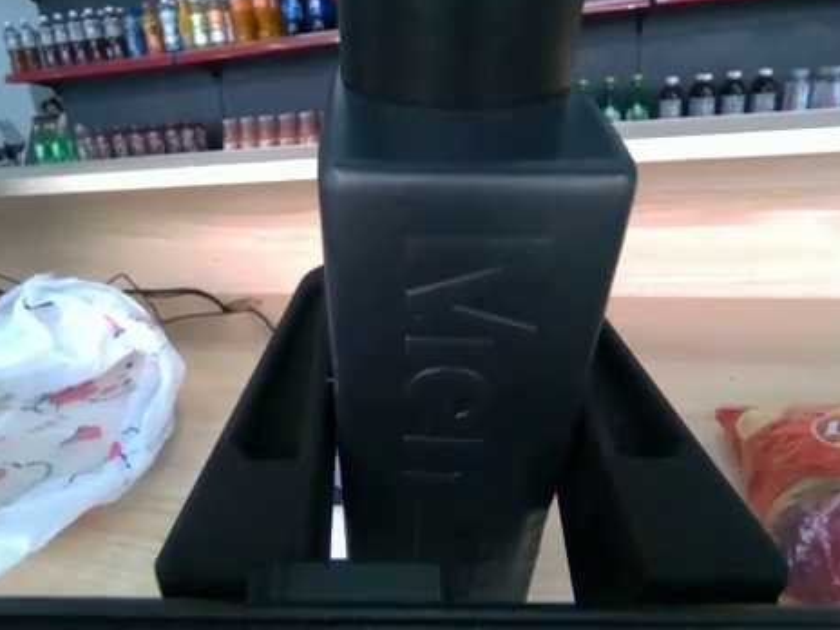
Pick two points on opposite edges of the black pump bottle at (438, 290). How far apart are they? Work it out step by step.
Physical size ≈ 3.3 cm
Edge pixels: (328, 290), (609, 290)
Apparent size = 609 − 328 = 281 px
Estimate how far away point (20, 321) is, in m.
0.513
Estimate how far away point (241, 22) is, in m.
2.034
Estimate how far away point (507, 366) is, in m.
0.077
